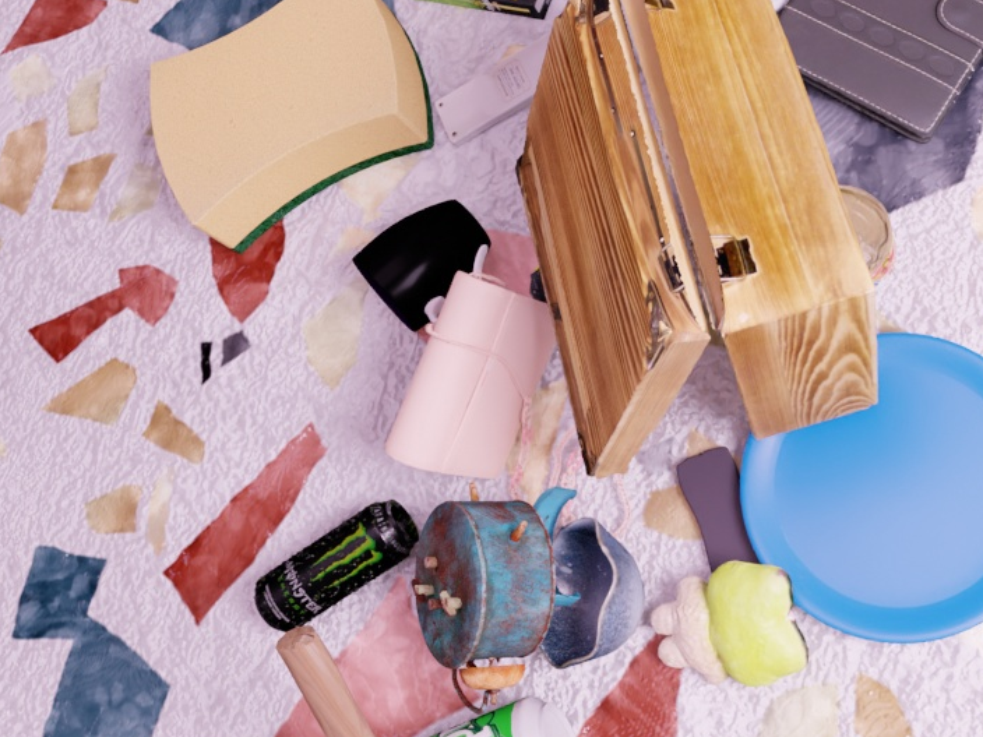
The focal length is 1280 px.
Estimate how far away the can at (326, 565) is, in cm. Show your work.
Opposite edges: (260, 615), (411, 517)
Real span parallel to the image plane ≈ 14.6 cm
Span in the image = sqrt((411 - 260)^2 + (615 - 517)^2) = 180 px
Distance = focal length * real span / span in the image = 1280 * 14.6 / 180 = 103.8 cm
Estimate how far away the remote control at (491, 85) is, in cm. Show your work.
Opposite edges: (437, 116), (545, 53)
Real span parallel to the image plane ≈ 11.5 cm
Span in the image = sqrt((545 - 437)^2 + (116 - 53)^2) = 125 px
Distance = focal length * real span / span in the image = 1280 * 11.5 / 125 = 117.8 cm
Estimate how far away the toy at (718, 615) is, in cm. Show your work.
Opposite edges: (649, 621), (795, 621)
Real span parallel to the image plane ≈ 10.5 cm
Span in the image = 795 - 649 = 146 px
Distance = focal length * real span / span in the image = 1280 * 10.5 / 146 = 92.1 cm
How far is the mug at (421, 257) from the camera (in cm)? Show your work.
Opposite edges: (381, 298), (476, 218)
Real span parallel to the image plane ≈ 10.6 cm
Span in the image = sqrt((476 - 381)^2 + (298 - 218)^2) = 124 px
Distance = focal length * real span / span in the image = 1280 * 10.6 / 124 = 109.4 cm
